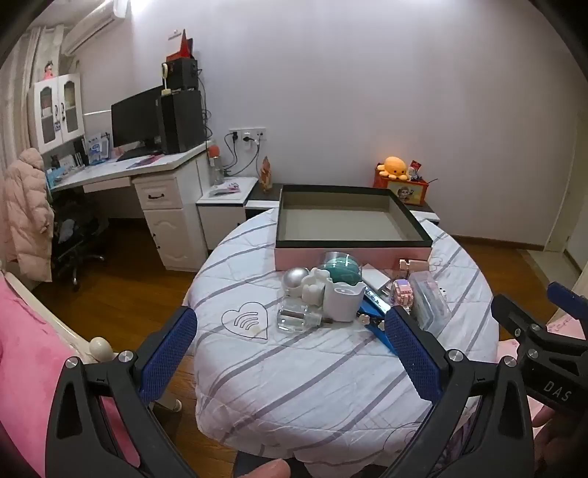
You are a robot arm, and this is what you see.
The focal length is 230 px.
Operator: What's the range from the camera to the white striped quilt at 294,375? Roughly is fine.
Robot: approximately 23 centimeters
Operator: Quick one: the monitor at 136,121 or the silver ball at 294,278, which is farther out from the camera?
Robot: the monitor
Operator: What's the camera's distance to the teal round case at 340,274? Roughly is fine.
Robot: approximately 32 centimeters
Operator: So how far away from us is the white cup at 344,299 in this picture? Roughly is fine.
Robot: approximately 27 centimeters
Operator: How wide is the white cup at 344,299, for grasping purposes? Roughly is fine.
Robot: approximately 5 centimeters
